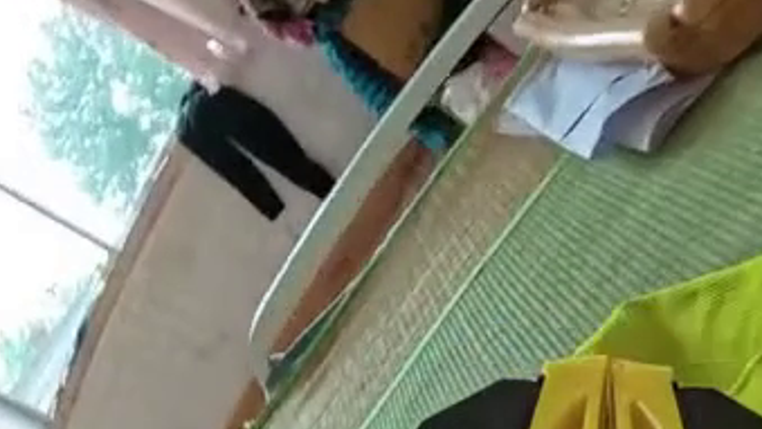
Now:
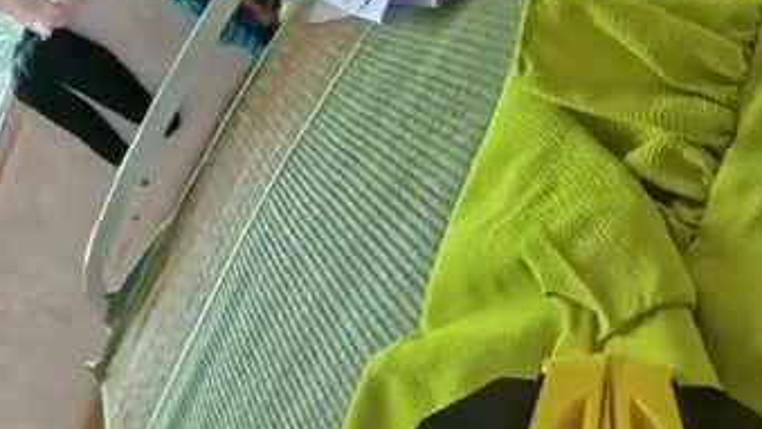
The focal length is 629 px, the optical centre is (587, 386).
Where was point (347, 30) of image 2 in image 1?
[541, 151]
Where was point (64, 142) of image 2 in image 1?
[223, 192]
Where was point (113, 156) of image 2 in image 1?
[271, 212]
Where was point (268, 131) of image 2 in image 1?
[454, 240]
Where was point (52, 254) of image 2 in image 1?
[198, 299]
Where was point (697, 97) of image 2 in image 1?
out of view
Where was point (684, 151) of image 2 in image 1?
out of view
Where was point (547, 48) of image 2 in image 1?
out of view
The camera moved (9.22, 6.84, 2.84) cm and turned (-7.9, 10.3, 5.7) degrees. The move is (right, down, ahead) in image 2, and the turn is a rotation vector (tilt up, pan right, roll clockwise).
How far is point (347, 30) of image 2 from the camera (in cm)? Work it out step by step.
Match in image 1: (541, 151)
Lens distortion: too large to triangulate
Depth ~ 85.7 cm
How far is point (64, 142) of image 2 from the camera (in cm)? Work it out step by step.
Match in image 1: (223, 192)
Lens distortion: too large to triangulate
Depth ~ 285.9 cm
